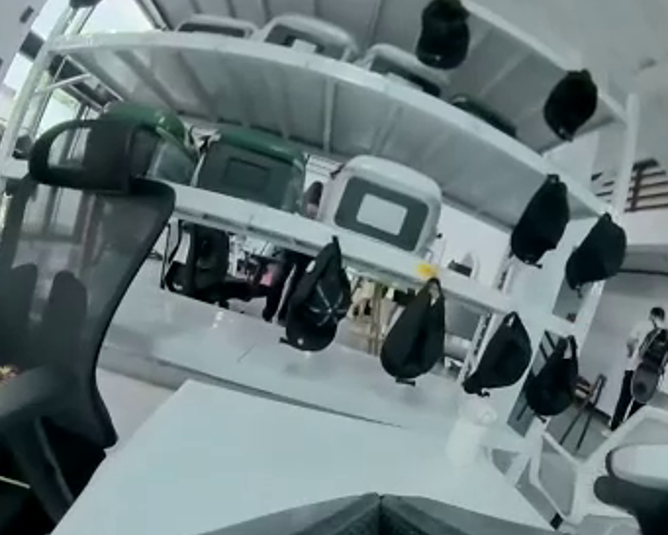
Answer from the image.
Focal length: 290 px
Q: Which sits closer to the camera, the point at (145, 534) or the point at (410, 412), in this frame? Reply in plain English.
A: The point at (145, 534) is nearer.
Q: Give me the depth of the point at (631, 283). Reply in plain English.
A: It's about 3230 mm away.
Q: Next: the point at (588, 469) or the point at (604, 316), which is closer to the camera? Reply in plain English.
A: The point at (588, 469), by the look of it.
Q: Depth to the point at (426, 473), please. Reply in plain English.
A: Around 398 mm.
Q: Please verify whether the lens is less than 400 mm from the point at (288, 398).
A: Nope.
